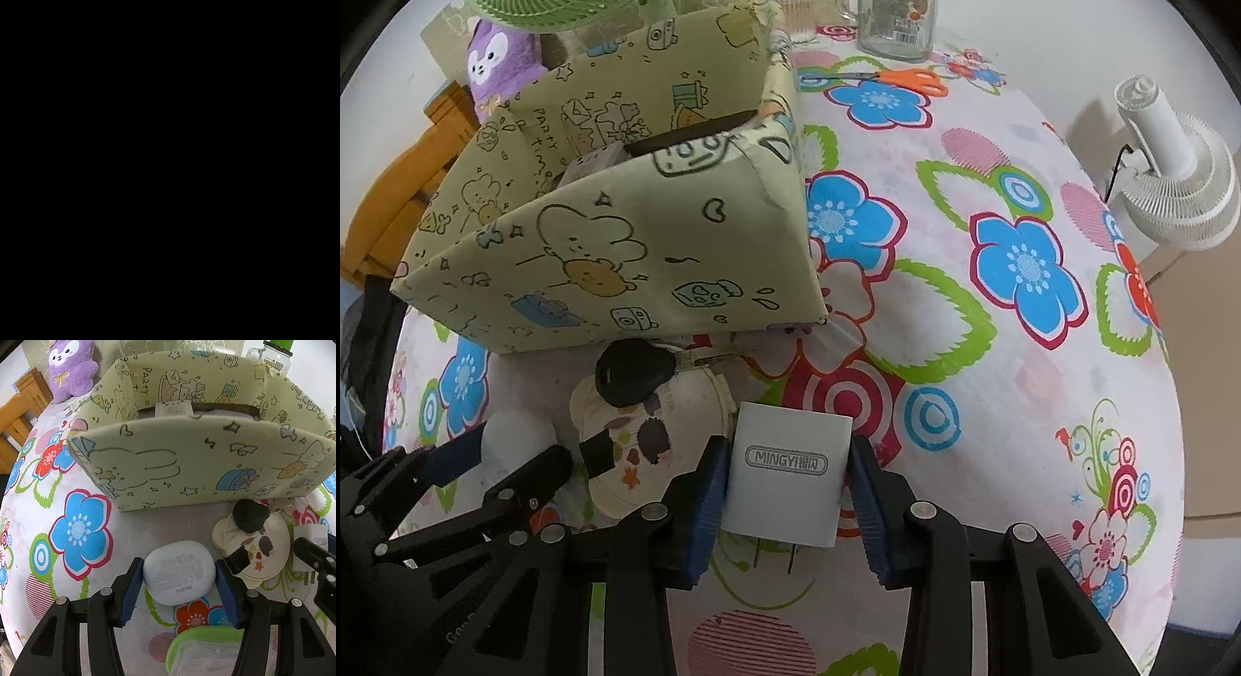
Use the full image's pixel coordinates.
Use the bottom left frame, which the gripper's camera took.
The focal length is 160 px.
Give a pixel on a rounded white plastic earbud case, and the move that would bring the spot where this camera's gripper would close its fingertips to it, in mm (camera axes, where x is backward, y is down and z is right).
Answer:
(180,571), offset (28, -2, 0)

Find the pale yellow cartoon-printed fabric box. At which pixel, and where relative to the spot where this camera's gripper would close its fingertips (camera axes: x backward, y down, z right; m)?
(202, 464), offset (0.045, -0.069, 0.011)

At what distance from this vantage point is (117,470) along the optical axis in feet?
0.271

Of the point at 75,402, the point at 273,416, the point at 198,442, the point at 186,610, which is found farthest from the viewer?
the point at 75,402

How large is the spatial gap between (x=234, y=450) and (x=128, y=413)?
12.1 centimetres

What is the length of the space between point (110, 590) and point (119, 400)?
5.57 inches

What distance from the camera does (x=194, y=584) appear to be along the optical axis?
0.095 metres

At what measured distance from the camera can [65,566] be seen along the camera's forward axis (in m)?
0.131

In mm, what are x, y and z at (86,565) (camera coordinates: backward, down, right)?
(-131, 53, -80)

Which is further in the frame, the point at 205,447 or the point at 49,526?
the point at 49,526

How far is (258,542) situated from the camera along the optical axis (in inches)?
4.80

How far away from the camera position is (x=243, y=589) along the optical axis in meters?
0.072

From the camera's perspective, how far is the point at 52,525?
148mm

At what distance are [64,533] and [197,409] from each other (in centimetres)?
22.8

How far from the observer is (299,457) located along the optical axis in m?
0.070

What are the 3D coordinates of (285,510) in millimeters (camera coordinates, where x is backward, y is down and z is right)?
(-141, 0, 129)

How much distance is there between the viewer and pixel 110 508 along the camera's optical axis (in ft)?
0.493

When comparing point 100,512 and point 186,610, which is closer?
point 186,610

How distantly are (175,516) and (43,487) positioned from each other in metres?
0.185
